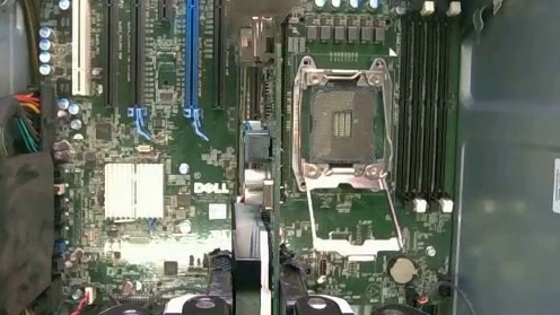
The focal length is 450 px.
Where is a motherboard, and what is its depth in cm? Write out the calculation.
Position in the image: (167, 116)
Edge pixels: (58, 106), (455, 114)
Span in pixels = sqrt((455 - 58)**2 + (114 - 106)**2) = 397 px
Actual span ~ 30.3 cm
Distance = focal length * actual span / span in pixels = 450 * 30.3 / 397 = 34.3 cm
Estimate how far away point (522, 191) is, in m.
0.27
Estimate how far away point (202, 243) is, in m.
0.34
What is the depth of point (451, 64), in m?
0.34
